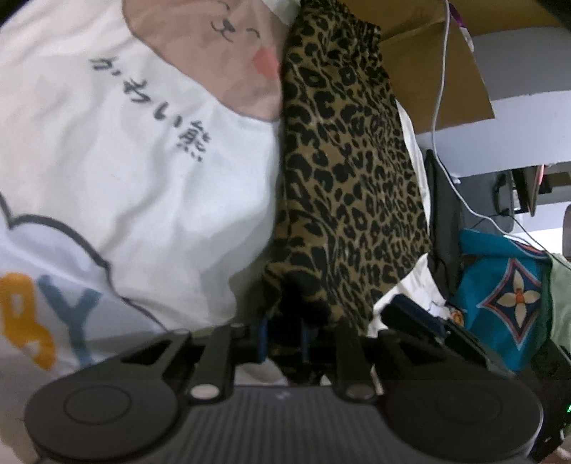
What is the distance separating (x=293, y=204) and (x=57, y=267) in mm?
132

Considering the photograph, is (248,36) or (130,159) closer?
(130,159)

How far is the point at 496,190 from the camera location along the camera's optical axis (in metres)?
0.624

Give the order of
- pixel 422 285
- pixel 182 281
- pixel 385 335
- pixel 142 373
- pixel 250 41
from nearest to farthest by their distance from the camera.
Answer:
pixel 142 373 → pixel 385 335 → pixel 182 281 → pixel 250 41 → pixel 422 285

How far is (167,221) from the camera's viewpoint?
111 millimetres

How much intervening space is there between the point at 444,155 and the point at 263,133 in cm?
49.7

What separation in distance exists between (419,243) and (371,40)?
275 mm

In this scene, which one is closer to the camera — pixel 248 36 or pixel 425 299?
pixel 248 36

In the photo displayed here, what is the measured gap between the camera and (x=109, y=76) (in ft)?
0.279

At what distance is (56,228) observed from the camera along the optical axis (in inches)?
2.84

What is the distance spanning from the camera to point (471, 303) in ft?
1.689

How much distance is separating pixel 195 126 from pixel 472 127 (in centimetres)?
51.8

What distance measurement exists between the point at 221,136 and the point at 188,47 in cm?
6.5

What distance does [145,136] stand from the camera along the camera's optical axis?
0.102 metres

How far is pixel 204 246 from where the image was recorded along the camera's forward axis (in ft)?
0.411

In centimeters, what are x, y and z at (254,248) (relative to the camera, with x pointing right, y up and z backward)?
(-1.6, 0.0, -15.0)

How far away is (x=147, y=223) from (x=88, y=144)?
1.76 inches

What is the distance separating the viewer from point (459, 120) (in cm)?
37.2

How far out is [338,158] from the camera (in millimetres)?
193

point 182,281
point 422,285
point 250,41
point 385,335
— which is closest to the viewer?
point 385,335

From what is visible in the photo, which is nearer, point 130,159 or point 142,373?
point 142,373

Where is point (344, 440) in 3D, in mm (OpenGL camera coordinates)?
(13, -39, -42)

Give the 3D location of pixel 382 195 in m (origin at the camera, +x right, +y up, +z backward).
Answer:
(0.102, 0.054, -0.254)
